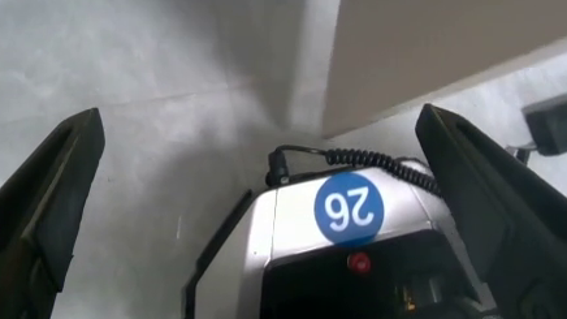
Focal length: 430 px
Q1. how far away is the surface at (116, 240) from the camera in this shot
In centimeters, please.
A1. 72.4 centimeters

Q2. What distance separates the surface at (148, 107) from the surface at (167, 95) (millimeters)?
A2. 40 millimeters

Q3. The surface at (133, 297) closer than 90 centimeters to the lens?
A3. yep

